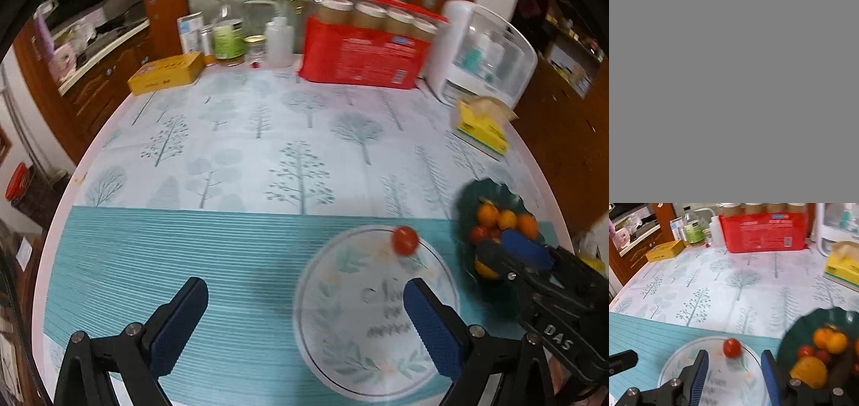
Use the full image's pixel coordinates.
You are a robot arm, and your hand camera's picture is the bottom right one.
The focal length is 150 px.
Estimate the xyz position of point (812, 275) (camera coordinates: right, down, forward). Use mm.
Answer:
(212, -81, 365)

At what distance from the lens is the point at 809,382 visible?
0.152m

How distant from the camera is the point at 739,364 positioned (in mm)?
238

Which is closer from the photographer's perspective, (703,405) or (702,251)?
(703,405)

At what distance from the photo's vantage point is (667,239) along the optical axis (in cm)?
75.3

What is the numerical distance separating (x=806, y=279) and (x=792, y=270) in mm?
51

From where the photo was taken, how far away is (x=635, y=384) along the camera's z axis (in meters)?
0.230

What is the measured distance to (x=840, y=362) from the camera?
0.167 m

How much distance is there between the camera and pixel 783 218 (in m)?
0.382

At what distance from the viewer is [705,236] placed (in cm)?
60.4

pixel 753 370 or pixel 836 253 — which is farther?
pixel 836 253

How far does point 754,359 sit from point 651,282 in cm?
46.6

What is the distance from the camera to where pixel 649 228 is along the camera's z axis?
1.414 metres

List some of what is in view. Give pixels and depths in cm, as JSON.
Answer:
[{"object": "white plate", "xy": [730, 399], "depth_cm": 19.8}]

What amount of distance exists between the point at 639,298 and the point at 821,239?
63.0 centimetres

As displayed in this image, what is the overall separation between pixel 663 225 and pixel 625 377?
2.506 ft

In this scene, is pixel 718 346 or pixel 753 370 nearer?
pixel 753 370

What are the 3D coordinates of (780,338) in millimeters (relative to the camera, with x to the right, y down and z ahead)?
(84, 61, 258)
